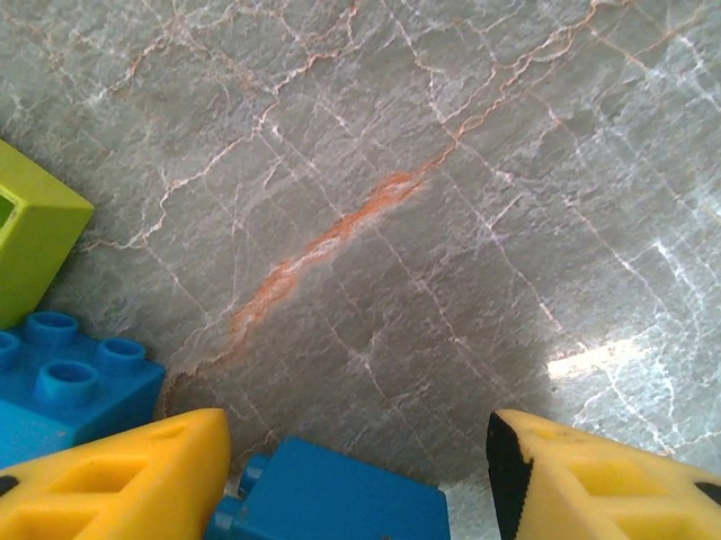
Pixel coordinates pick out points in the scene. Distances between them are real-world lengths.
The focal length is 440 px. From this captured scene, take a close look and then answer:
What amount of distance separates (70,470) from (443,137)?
90mm

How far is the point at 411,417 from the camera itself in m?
0.100

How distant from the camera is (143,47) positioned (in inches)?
3.71

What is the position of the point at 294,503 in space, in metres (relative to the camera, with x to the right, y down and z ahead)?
(-0.011, 0.043, 0.081)

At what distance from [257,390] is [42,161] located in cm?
7.1

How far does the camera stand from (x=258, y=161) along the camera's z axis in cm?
9.5

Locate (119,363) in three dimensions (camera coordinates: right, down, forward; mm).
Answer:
(-47, 19, 89)

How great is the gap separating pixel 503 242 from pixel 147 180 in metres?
0.079

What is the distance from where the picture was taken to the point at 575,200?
0.303 feet

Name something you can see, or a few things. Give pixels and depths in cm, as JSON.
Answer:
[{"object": "blue lego", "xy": [339, 497], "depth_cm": 8.5}]

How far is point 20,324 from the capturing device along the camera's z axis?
3.62 inches

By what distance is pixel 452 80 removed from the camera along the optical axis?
91 millimetres

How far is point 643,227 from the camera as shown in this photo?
0.092 meters

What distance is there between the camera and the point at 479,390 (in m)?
0.098

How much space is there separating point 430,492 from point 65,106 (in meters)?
0.116
